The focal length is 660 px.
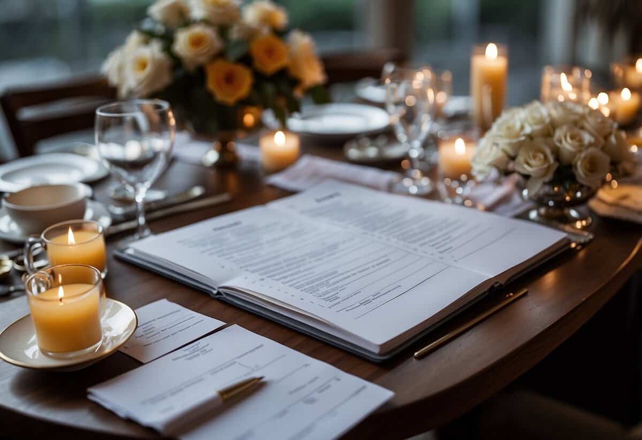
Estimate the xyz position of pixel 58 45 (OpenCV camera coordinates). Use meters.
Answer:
(-1.27, -0.85, 3.21)

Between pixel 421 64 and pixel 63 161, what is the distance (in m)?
3.29

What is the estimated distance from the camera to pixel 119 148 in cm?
100

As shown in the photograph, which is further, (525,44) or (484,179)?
(525,44)

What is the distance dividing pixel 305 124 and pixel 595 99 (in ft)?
2.20

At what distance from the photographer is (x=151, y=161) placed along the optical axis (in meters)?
1.04

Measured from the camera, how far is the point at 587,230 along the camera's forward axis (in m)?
1.04

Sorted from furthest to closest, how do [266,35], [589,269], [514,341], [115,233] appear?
[266,35] → [115,233] → [589,269] → [514,341]

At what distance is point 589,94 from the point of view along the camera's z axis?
1.36 metres

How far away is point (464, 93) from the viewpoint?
448 cm

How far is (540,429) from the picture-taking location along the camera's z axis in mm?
1462

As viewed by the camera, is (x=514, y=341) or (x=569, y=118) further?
(x=569, y=118)

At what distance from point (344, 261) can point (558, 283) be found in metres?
0.28

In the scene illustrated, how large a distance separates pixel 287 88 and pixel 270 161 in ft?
0.53

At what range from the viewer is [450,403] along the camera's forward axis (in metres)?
0.65

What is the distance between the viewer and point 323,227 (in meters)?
1.04

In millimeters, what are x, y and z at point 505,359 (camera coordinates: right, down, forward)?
(196, 147, 704)

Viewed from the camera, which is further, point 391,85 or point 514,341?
point 391,85

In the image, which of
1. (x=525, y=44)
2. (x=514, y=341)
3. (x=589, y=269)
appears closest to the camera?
(x=514, y=341)

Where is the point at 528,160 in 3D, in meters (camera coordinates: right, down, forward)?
(0.31, -0.09, 0.99)

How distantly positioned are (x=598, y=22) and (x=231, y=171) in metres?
3.97

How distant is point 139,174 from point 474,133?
2.31 feet

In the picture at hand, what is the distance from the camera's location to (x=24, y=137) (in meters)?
1.71
